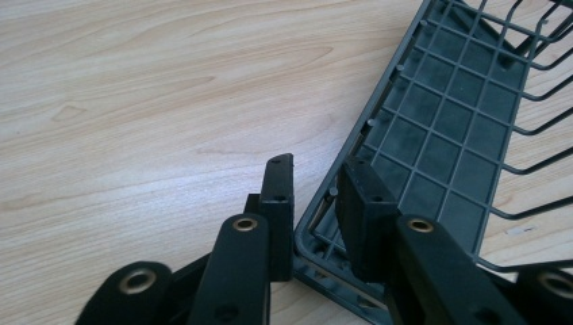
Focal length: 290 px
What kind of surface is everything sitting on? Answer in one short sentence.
Everything sits on a light surface with a wood-grain pattern.
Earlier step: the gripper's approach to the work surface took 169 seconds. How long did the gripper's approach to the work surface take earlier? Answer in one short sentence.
The approach took 169 seconds.
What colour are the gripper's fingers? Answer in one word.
Black
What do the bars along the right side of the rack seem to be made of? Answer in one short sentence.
They seem to be made of coated metal wire.
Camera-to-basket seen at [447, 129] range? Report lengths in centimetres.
The estimated depth of the basket seen at [447, 129] from the camera is 20.7 centimetres.
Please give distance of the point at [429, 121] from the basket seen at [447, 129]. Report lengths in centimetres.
The actual distance between the point at [429, 121] and the basket seen at [447, 129] is close to 1.5 centimetres.
